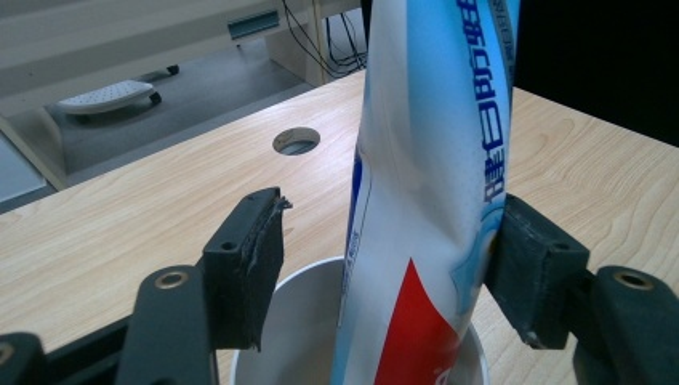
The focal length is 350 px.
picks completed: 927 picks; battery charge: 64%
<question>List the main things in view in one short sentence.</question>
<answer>There is a blue, white and red tube, a white cup, a wooden table with a round hole, black gripper jaws, and some cables in the background.</answer>
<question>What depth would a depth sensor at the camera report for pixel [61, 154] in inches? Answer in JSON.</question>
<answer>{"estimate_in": 57.0}</answer>
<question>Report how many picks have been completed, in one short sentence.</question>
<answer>927 picks have been completed.</answer>
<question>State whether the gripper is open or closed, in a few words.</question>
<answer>Open, with its jaws apart</answer>
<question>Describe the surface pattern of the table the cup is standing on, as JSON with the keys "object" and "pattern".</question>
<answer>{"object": "table", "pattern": "light wood grain"}</answer>
